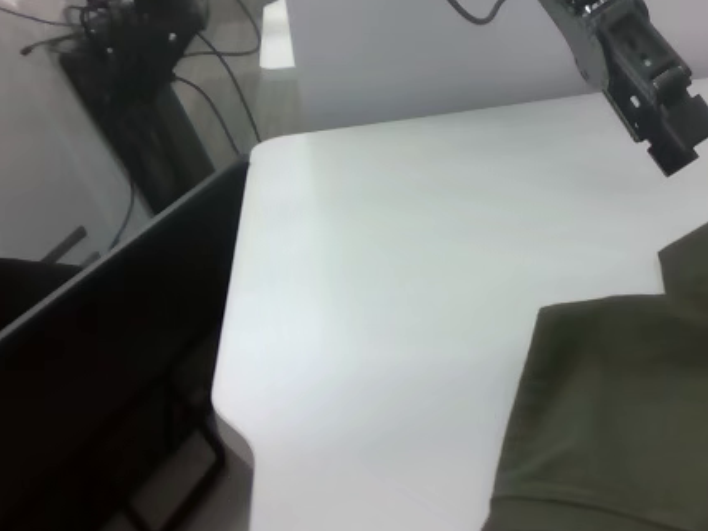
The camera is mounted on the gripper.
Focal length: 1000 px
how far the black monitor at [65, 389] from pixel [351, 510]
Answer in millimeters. It's about 286mm.
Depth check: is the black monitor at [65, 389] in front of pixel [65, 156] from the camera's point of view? yes
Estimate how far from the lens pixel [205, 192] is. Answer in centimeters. That's 72.9cm.
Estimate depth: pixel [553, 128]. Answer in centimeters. That's 77.1cm.
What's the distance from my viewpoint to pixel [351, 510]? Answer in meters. That's 0.421m.
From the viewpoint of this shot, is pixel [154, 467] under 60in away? yes
